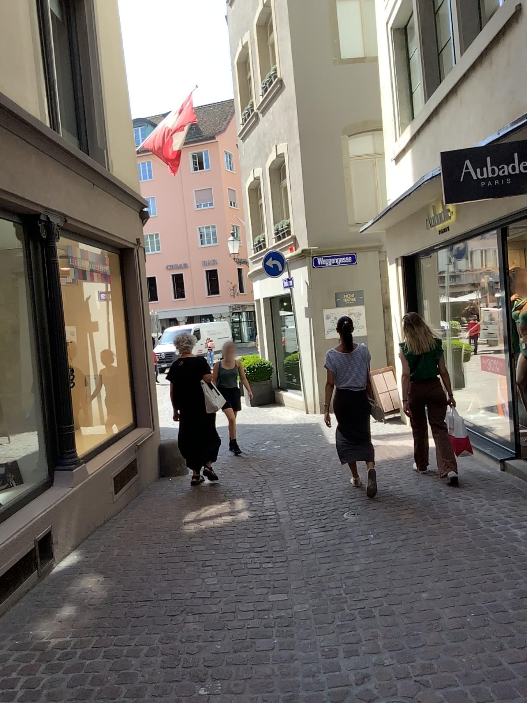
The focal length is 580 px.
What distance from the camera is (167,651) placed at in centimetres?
279

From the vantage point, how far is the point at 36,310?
4449 mm

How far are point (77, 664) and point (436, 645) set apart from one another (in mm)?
1657

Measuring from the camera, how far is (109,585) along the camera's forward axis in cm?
362

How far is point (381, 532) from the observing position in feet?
13.8

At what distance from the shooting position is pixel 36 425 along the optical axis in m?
4.53

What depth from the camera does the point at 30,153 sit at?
160 inches

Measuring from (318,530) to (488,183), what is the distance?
282cm

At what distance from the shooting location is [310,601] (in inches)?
127

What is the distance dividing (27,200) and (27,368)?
4.26 feet

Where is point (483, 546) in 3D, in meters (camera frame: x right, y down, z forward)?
(1.39, 1.25, 3.71)

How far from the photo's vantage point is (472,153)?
4.12 m

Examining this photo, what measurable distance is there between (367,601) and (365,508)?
68.1 inches

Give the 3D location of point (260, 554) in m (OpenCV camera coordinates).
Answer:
(-0.03, 1.41, 4.02)

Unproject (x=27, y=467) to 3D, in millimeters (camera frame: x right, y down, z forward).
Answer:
(-1811, 896, 4457)

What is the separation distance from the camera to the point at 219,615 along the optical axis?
3.13 metres
